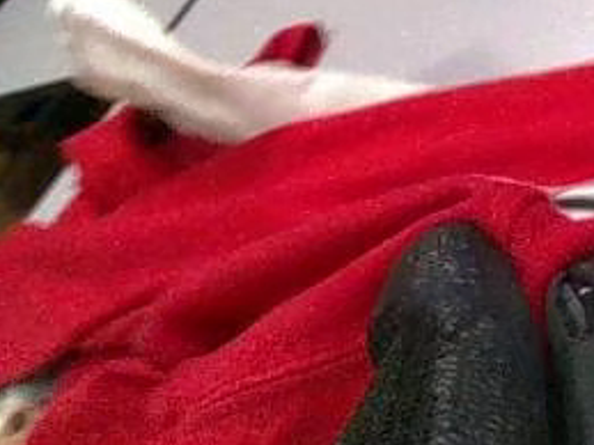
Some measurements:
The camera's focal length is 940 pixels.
How far is the surface at (478, 423) from me, looking through this camera?
a) 26.2 cm
b) 12.7 cm
c) 6.2 cm
Answer: c
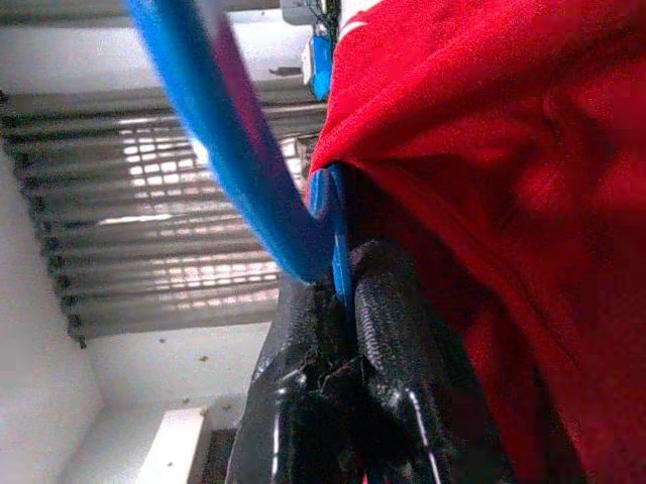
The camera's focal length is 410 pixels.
How far is the surface at (586, 187) from me, looking through this camera?
a) 5.5 cm
b) 10.2 cm
Answer: b
